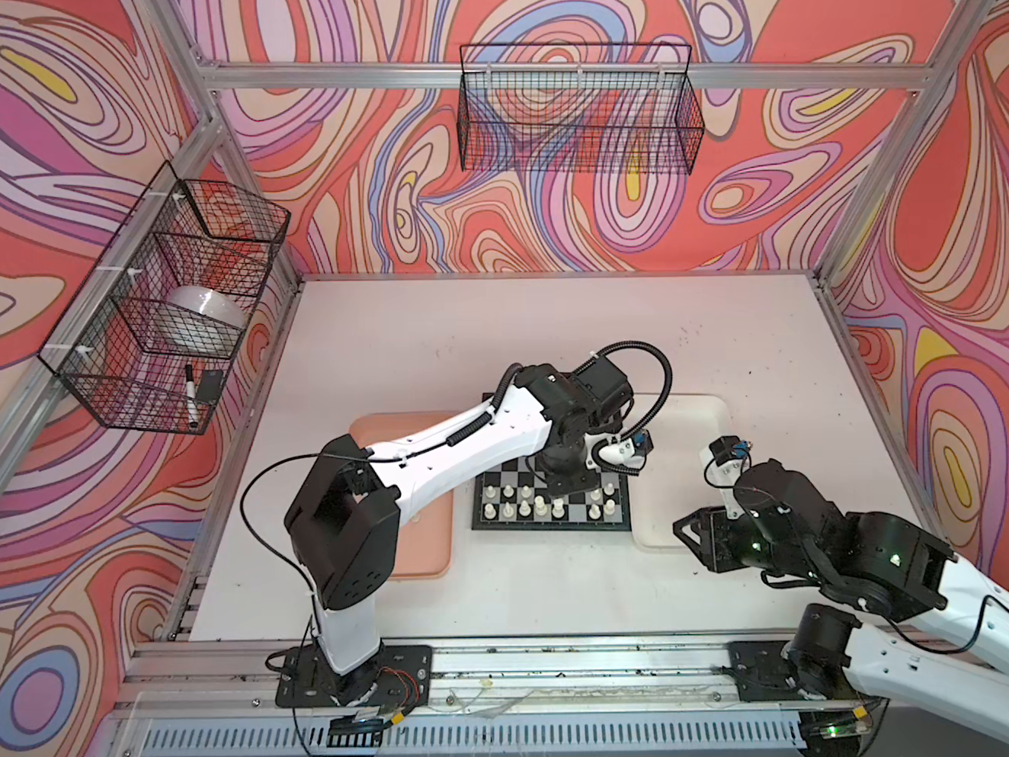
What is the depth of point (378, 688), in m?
0.732
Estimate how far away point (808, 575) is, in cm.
55.1
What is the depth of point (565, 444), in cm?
61.4
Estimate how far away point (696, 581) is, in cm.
83.5
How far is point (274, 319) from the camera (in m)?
1.209
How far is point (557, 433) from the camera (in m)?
0.590
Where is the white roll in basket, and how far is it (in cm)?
(200, 319), 71.1 cm
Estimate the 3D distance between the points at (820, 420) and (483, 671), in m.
0.710
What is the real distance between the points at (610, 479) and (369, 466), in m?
0.515
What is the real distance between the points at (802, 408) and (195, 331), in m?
0.994
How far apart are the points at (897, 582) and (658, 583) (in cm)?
40.5
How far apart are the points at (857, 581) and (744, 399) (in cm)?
56.2
